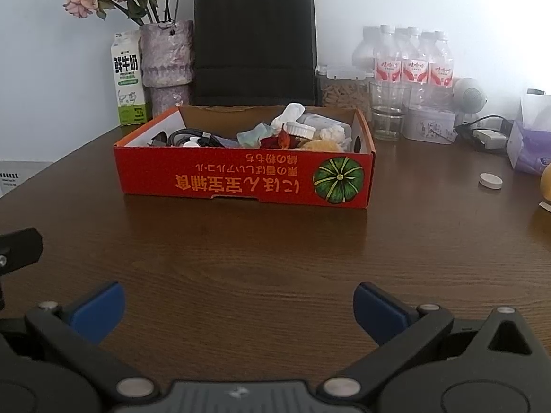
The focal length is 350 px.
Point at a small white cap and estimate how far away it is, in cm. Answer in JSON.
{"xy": [295, 129], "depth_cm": 45.7}
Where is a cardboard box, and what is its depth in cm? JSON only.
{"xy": [275, 176], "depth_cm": 40.8}
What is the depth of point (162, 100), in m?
0.778
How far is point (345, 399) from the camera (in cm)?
5.2
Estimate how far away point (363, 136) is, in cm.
45.9
